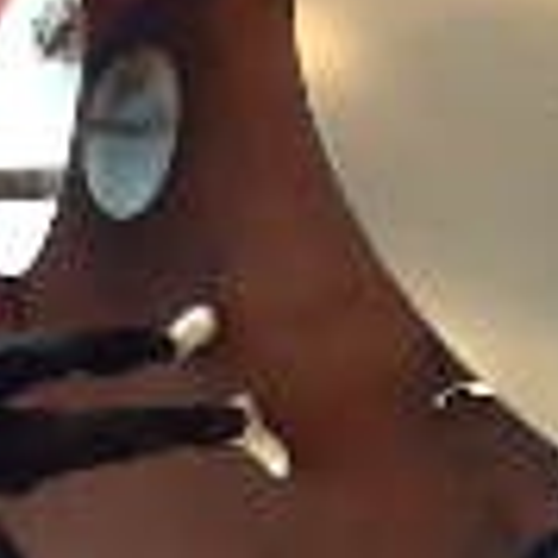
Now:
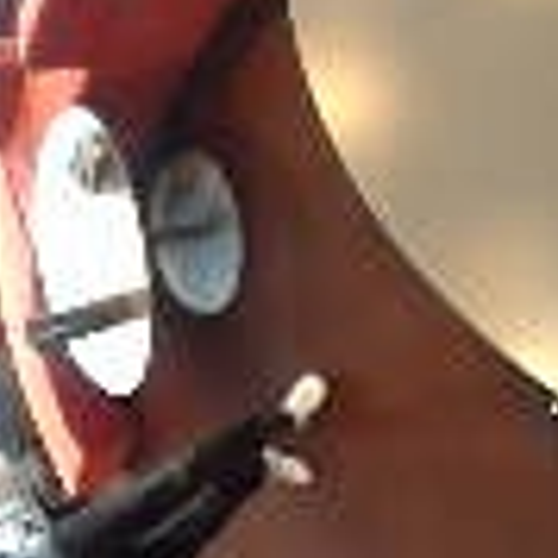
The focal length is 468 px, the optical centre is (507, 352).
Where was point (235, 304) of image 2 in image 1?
[146, 215]
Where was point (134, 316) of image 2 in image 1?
[42, 196]
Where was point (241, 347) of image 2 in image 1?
[141, 261]
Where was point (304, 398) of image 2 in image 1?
[191, 329]
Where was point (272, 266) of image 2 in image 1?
[196, 186]
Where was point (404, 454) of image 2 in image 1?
[278, 412]
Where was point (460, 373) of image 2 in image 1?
[356, 341]
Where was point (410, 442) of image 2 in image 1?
[288, 400]
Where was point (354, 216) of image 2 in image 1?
[293, 155]
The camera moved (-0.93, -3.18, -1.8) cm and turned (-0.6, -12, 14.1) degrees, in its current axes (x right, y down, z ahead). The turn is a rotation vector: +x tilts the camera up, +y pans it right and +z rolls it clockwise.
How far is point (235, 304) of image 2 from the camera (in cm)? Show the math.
In image 1: (146, 215)
Lens distortion: too large to triangulate
Depth by eye: about 155.4 cm
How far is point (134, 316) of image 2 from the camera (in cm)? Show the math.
In image 1: (42, 196)
Lens distortion: too large to triangulate
Depth by eye: about 104.1 cm
